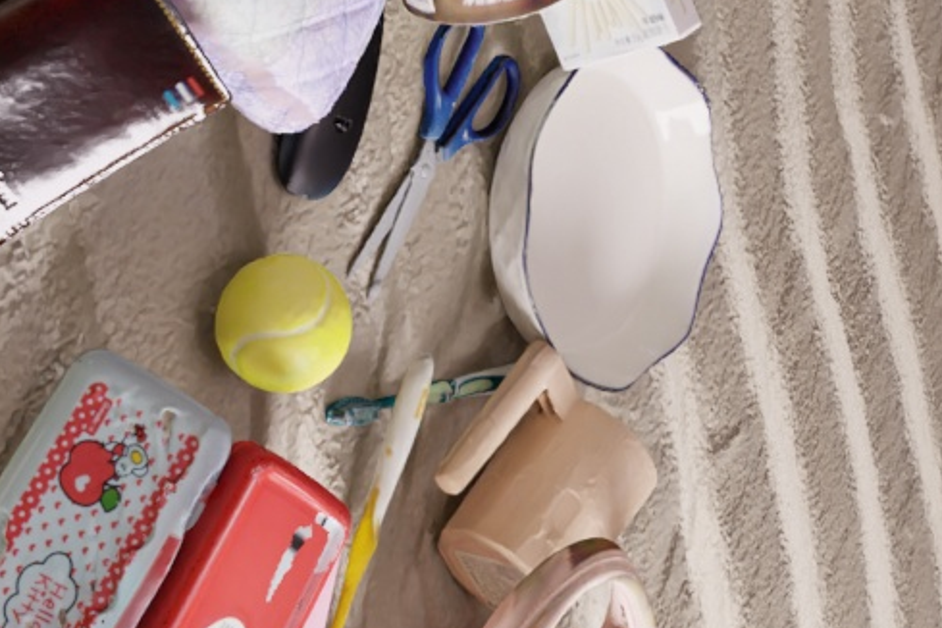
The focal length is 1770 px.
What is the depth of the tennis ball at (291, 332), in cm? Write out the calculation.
Edge pixels: (284, 253), (284, 395)
Actual size parallel to the image plane ≈ 6.8 cm
Size in pixels = 395 − 253 = 142 px
Distance = focal length × actual size ÷ size in pixels = 1770 × 6.8 ÷ 142 = 84.8 cm
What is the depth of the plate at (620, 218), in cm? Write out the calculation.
Edge pixels: (607, 56), (605, 390)
Actual size parallel to the image plane ≈ 19.9 cm
Size in pixels = √((607 − 605)² + (390 − 56)²) = 334 px
Distance = focal length × actual size ÷ size in pixels = 1770 × 19.9 ÷ 334 = 105.5 cm
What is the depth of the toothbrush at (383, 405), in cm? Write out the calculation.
Edge pixels: (323, 415), (505, 379)
Actual size parallel to the image plane ≈ 10.3 cm
Size in pixels = √((505 − 323)² + (415 − 379)²) = 186 px
Distance = focal length × actual size ÷ size in pixels = 1770 × 10.3 ÷ 186 = 98.0 cm
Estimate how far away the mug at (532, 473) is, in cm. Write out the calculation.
Edge pixels: (453, 577), (619, 418)
Actual size parallel to the image plane ≈ 12.7 cm
Size in pixels = √((619 − 453)² + (577 − 418)²) = 230 px
Distance = focal length × actual size ÷ size in pixels = 1770 × 12.7 ÷ 230 = 97.7 cm
